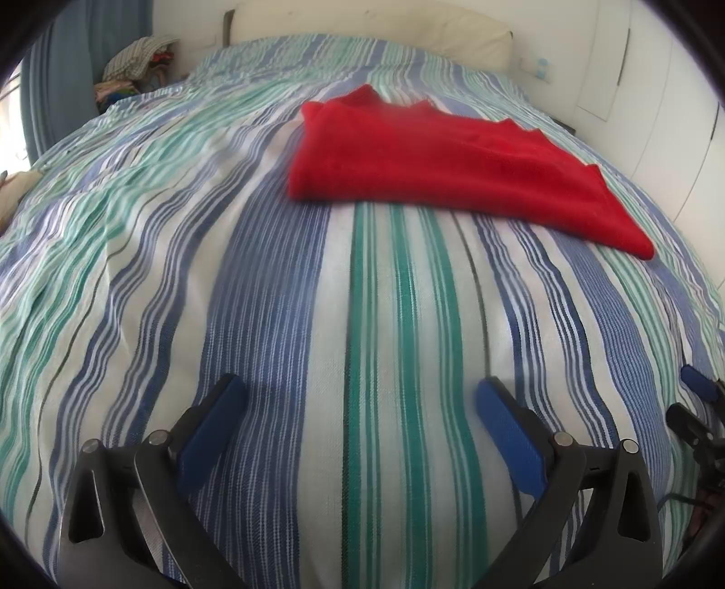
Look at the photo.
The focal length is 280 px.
closest to lens, the bed located at (135, 271) or the red cloth located at (434, 167) = bed
the point at (206, 509) camera depth (cm) = 6
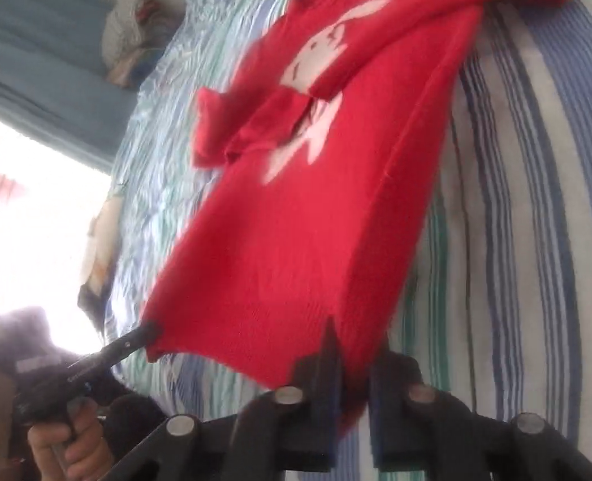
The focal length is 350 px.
closest to lens, the point at (401, 220) or the point at (338, 37) = point at (401, 220)
the point at (569, 369) camera depth (cm) = 12
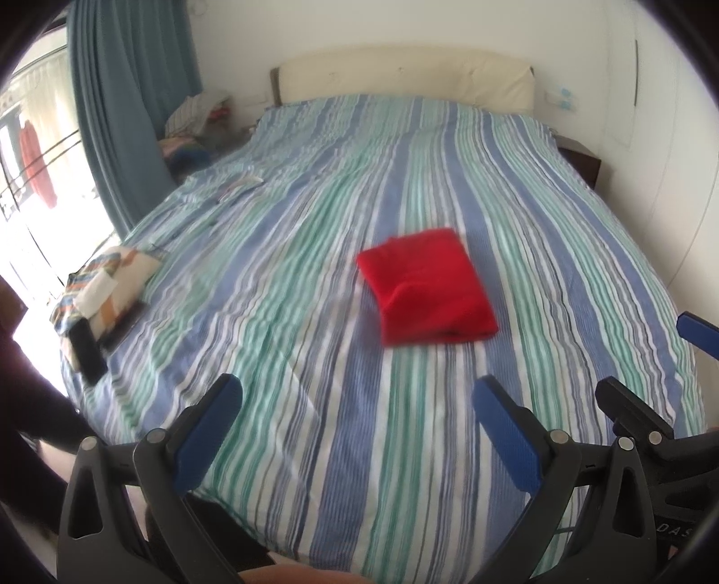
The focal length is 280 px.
closest to lens, the cream headboard located at (405, 77) or the striped bed located at (315, 189) = striped bed
the folded red garment located at (427, 288) camera depth (cm) = 43
